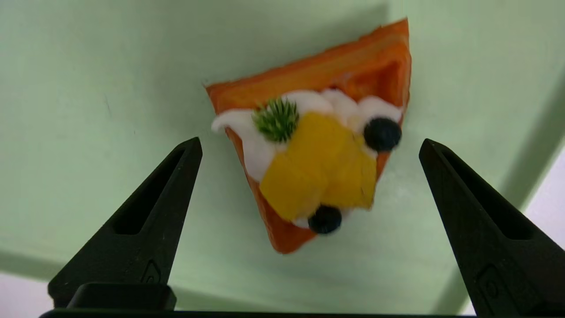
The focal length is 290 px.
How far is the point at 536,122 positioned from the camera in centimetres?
13.7

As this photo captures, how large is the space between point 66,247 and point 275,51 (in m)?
0.19

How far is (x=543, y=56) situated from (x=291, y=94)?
0.392ft

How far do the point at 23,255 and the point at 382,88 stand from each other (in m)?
0.25

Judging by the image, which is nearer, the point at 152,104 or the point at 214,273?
the point at 152,104

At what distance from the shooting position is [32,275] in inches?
7.63

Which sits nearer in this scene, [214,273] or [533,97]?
[533,97]

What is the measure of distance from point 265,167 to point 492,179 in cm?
12.6

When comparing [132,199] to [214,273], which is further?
[214,273]

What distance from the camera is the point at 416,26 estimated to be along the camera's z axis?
12.6cm

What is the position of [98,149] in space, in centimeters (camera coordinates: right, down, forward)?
(-10.6, -0.7, 16.2)

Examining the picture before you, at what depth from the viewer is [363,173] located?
0.330ft

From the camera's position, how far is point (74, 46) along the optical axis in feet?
0.46

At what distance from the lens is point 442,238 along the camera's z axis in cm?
16.5

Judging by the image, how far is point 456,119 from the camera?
0.14 m

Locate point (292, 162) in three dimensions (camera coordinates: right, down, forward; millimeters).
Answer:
(3, 1, 98)

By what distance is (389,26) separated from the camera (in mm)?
113

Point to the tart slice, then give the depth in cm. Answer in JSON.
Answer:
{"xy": [318, 145], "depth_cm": 9.6}
